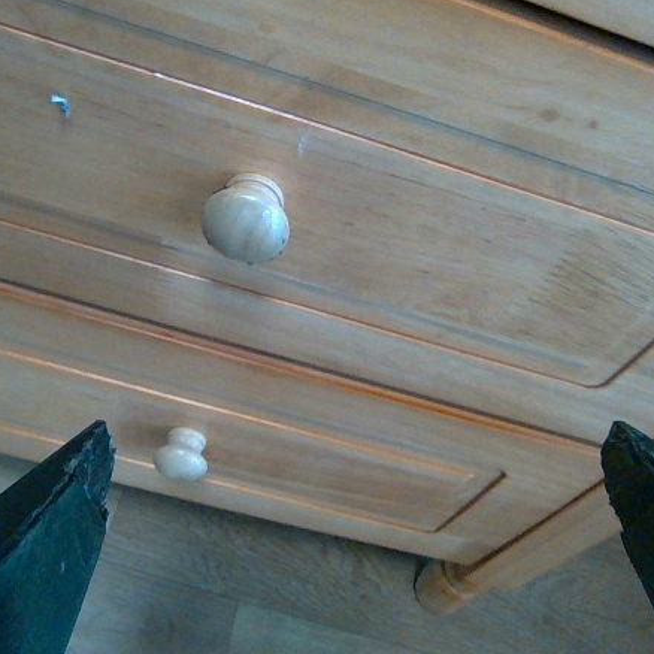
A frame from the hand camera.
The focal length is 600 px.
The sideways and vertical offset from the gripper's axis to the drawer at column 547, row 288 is 7.2 cm to the right and 2.2 cm down.
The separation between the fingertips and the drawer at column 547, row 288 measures 12.0 cm.
